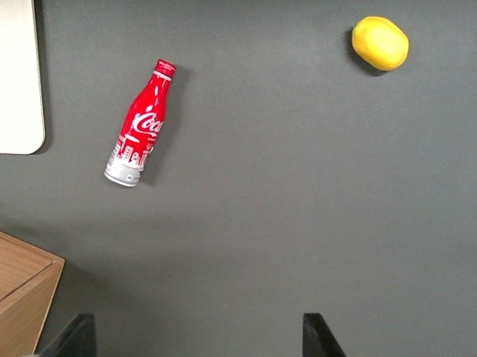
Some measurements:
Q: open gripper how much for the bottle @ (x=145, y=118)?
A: I'd estimate 50 millimetres.
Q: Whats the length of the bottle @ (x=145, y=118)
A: 186 millimetres or so.
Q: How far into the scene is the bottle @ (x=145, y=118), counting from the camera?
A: 494 millimetres or so.
